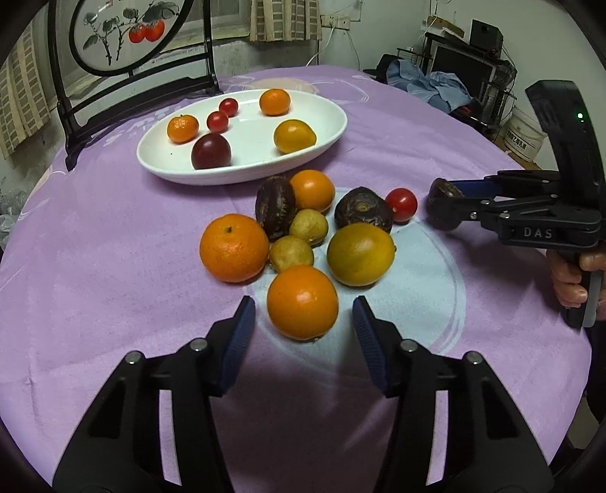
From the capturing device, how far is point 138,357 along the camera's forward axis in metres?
0.061

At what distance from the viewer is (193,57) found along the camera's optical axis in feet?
1.054

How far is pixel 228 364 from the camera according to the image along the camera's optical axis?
74 mm

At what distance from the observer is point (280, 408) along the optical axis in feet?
0.315

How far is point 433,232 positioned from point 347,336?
0.120 metres

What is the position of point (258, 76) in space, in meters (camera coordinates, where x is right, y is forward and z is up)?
(-0.109, 0.460, 0.403)

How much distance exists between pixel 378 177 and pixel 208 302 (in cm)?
19.0

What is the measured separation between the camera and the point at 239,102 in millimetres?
318

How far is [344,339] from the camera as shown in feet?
0.399

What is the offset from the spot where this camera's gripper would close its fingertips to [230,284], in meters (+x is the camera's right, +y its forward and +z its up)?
(-0.047, 0.013, 0.006)

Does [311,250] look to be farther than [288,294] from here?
Yes

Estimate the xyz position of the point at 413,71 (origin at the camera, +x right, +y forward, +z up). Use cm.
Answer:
(58.2, 87.7, 89.0)

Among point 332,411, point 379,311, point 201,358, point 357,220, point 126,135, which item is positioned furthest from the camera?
point 126,135

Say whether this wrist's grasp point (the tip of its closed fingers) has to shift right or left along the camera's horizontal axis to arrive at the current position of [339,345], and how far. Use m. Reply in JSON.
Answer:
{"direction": "right", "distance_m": 0.020}

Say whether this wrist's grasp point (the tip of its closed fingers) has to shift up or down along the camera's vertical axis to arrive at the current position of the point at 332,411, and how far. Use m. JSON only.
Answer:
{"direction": "down", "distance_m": 0.053}

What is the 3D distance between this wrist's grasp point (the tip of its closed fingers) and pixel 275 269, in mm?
26

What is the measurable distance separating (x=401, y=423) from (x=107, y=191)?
0.320 m

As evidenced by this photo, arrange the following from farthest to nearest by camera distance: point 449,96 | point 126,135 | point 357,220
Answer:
point 449,96 > point 126,135 > point 357,220

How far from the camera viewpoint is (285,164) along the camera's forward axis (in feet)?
0.601

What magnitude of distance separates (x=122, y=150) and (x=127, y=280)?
25.3cm

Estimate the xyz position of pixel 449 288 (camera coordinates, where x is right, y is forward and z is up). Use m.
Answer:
(0.106, 0.143, -0.035)

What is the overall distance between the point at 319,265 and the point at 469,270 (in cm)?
12.4

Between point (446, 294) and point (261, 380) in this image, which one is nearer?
point (261, 380)

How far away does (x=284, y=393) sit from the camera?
4.00 inches

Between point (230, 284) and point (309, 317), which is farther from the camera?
point (230, 284)

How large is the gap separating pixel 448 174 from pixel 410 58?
139.7cm

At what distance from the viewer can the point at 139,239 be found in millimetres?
159
